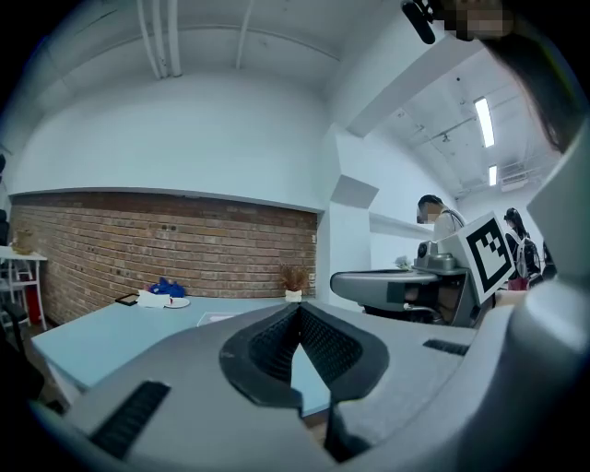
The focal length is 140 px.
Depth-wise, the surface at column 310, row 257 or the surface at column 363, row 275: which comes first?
The surface at column 363, row 275
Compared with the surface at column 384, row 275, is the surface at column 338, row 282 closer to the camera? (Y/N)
N
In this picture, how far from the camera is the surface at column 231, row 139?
About 852 millimeters
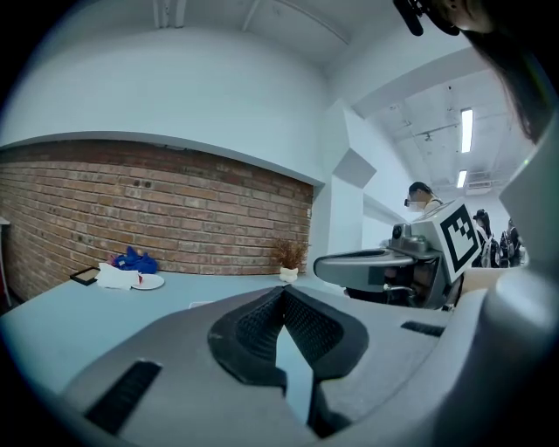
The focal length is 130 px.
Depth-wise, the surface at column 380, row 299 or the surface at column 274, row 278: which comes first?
The surface at column 380, row 299
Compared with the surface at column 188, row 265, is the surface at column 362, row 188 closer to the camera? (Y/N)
N
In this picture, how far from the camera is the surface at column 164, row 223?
About 555 millimeters
